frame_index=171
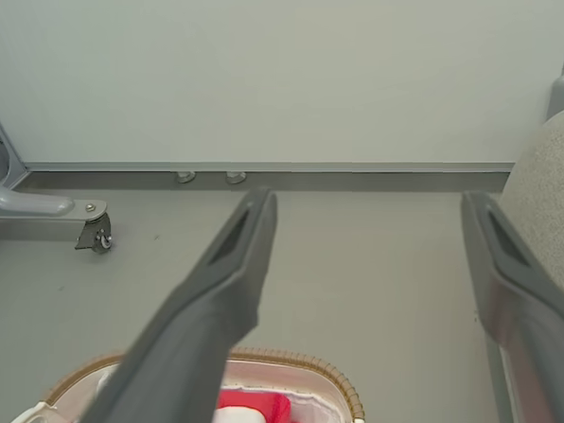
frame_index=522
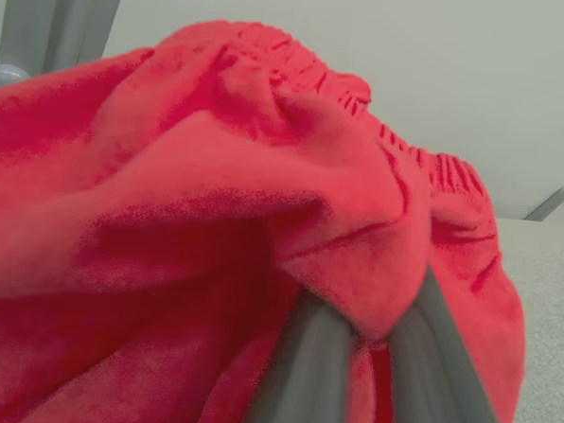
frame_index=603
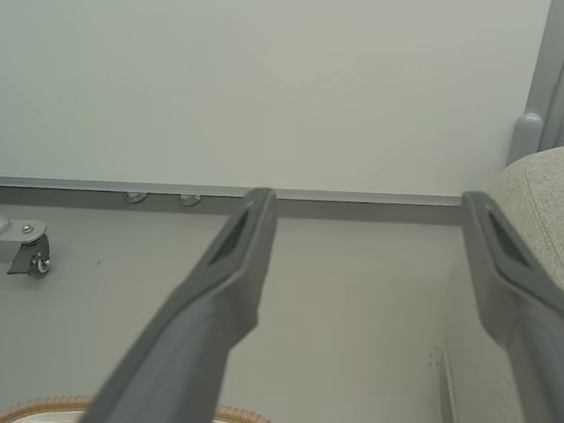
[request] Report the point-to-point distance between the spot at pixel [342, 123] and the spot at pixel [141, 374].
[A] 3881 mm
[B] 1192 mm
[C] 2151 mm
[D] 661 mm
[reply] [D] 661 mm
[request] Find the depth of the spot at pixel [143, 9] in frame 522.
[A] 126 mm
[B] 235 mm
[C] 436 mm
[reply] [C] 436 mm
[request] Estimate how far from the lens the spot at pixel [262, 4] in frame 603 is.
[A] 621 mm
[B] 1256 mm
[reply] [A] 621 mm
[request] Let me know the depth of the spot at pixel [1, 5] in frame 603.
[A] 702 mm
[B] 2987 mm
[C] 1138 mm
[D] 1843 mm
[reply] [A] 702 mm
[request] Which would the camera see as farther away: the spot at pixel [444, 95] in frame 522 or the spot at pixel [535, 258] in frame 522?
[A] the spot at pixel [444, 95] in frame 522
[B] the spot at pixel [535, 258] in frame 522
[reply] [A] the spot at pixel [444, 95] in frame 522
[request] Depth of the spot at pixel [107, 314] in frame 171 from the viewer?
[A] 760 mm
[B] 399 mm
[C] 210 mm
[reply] [A] 760 mm
